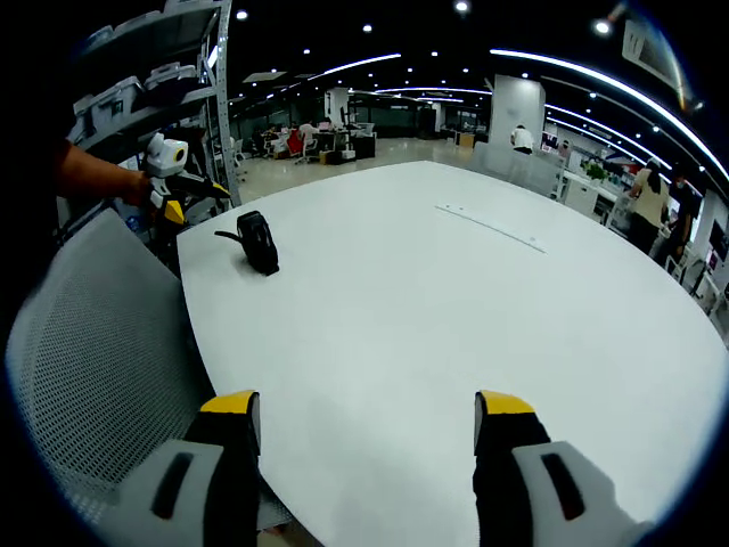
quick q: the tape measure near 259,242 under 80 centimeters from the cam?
Yep
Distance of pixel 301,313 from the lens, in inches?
I'd estimate 11.4 inches.
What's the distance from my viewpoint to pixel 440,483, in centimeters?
Maybe 13.7 centimeters.
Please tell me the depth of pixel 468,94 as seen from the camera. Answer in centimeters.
About 457.8 centimeters.
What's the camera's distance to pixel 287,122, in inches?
It's about 202.0 inches away.
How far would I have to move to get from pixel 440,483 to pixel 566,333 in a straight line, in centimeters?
It's about 26.0 centimeters.
